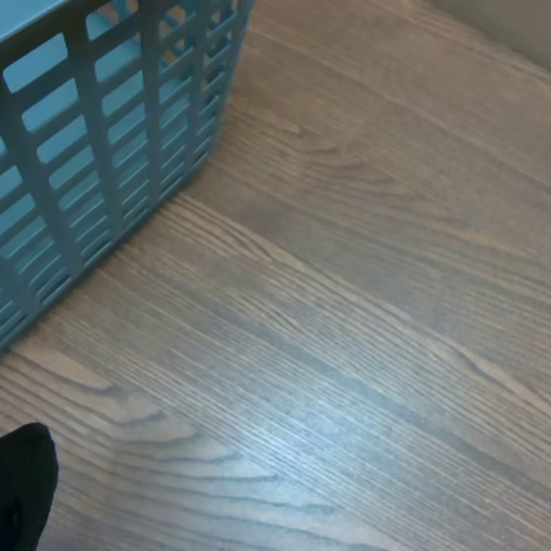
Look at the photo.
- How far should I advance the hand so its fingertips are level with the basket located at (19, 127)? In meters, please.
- 0.121 meters along the approach axis.
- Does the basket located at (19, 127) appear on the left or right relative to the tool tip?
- Left!
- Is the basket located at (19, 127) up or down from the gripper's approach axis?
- Move the gripper up.
